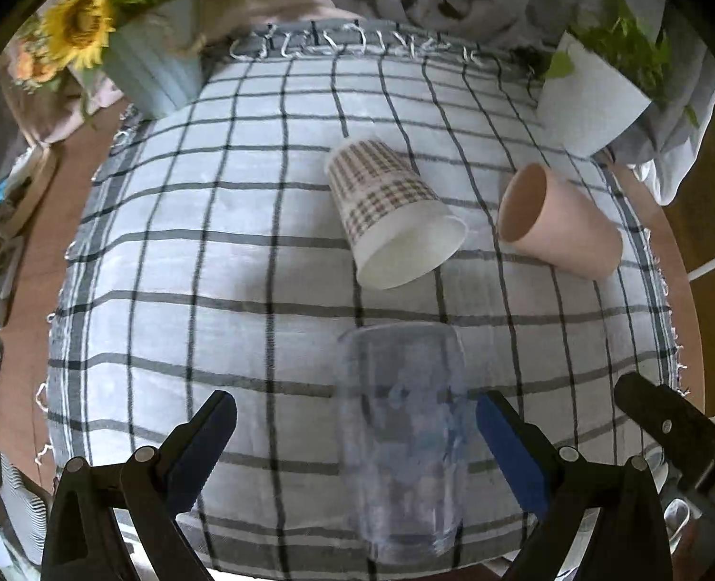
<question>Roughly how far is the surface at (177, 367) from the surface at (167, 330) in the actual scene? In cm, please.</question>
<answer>3.0 centimeters.</answer>
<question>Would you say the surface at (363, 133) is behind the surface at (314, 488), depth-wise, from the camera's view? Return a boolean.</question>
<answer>True</answer>
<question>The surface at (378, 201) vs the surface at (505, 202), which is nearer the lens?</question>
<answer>The surface at (378, 201).</answer>
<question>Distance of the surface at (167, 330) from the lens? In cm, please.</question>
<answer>18.2 centimeters.</answer>
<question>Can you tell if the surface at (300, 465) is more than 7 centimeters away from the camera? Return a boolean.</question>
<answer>True</answer>
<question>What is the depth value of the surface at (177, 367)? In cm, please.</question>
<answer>17.4 centimeters.</answer>
